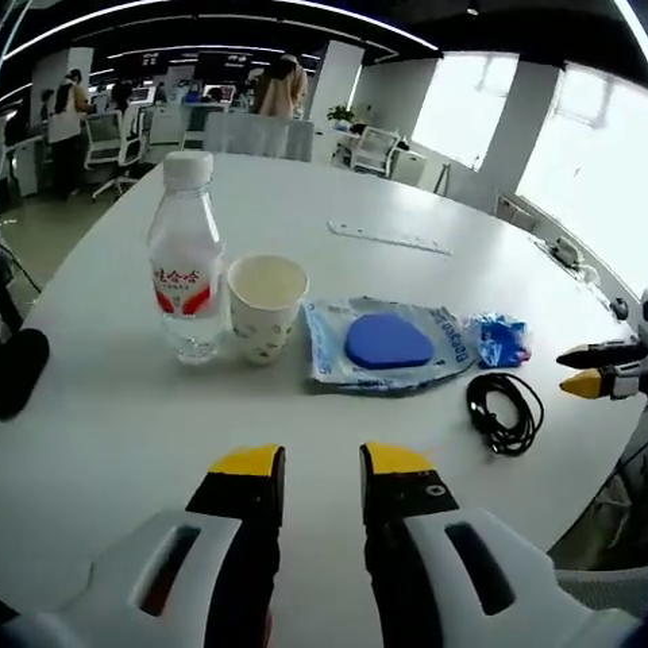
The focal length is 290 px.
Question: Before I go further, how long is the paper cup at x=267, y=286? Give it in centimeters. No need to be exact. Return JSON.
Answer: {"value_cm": 9}

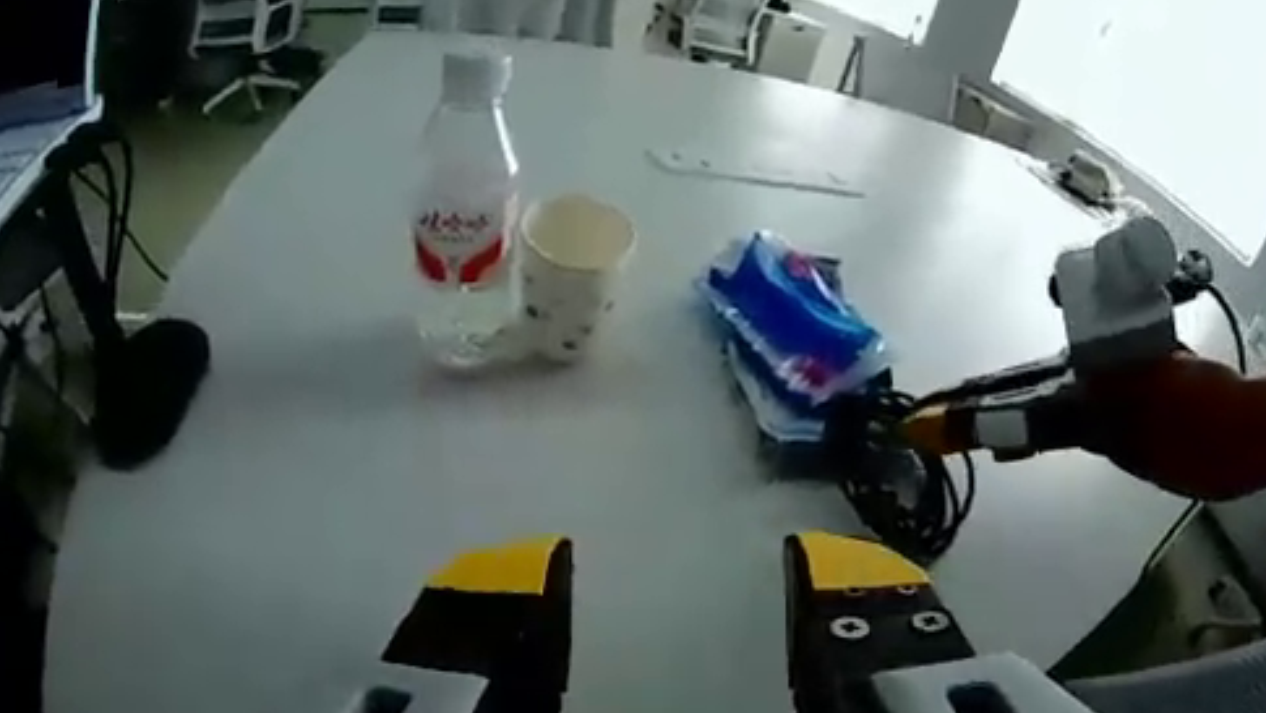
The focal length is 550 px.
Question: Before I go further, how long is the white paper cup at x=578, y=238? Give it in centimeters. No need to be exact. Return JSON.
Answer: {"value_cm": 10}

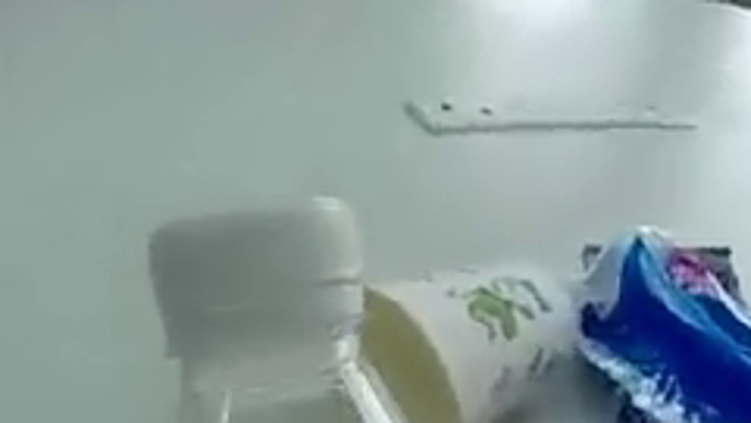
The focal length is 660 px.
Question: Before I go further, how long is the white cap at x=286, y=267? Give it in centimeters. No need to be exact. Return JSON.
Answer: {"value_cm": 3}

